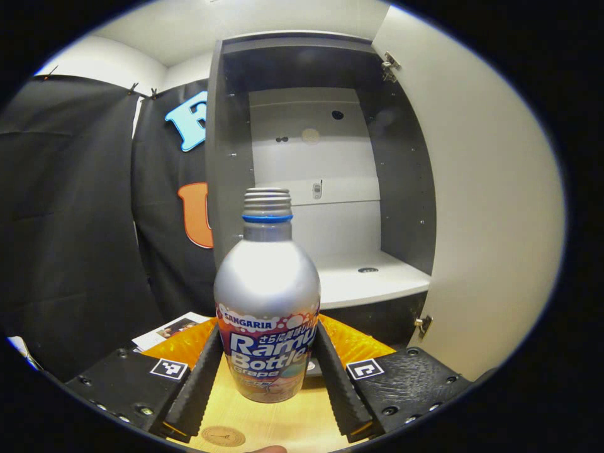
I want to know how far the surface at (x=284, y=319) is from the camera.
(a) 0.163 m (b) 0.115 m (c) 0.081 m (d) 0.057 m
c
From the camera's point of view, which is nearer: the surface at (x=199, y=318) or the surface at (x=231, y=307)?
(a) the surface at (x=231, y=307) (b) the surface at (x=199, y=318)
a
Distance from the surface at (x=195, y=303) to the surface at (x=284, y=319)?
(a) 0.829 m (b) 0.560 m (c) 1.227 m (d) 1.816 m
a
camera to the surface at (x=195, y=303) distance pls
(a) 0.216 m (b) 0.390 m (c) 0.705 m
c
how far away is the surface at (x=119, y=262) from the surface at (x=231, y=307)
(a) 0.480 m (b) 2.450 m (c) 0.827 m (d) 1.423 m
c
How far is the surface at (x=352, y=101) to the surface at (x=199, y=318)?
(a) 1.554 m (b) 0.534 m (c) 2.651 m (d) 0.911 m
d
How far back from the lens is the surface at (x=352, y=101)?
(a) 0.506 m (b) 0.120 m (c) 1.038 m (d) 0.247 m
a
